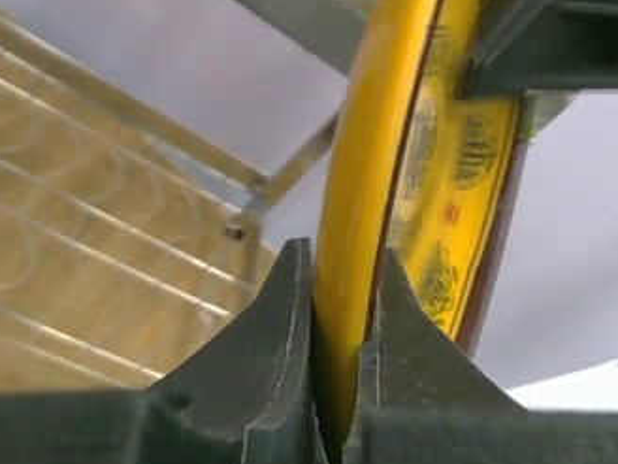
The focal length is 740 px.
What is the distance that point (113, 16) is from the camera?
30.56 inches

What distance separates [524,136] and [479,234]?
3.4 cm

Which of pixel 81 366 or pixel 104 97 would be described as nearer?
pixel 81 366

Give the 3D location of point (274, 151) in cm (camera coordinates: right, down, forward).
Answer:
(-3.7, -8.8, 81.2)

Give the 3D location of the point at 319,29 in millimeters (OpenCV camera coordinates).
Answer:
(5, -95, 342)

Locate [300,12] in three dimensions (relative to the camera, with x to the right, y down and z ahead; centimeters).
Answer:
(-0.4, -10.2, 33.7)

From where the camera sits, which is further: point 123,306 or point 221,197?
point 221,197

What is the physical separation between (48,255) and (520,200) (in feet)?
1.51

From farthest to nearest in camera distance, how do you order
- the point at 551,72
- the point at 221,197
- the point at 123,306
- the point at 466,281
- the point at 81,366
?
1. the point at 221,197
2. the point at 123,306
3. the point at 81,366
4. the point at 466,281
5. the point at 551,72

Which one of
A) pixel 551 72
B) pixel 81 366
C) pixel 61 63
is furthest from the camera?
pixel 61 63

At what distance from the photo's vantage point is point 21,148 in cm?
61.5

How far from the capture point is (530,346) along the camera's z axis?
2.811 ft

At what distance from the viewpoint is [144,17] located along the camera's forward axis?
76.9cm

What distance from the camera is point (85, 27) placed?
2.597 feet

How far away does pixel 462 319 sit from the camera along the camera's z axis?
22.0 centimetres

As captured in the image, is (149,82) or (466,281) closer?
(466,281)

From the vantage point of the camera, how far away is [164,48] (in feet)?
2.56

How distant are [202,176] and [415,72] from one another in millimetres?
660

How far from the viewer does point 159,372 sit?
1.916 feet

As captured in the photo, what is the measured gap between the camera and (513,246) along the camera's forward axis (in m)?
0.79

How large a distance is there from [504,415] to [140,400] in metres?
0.02

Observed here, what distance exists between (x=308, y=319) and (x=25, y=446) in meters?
0.07
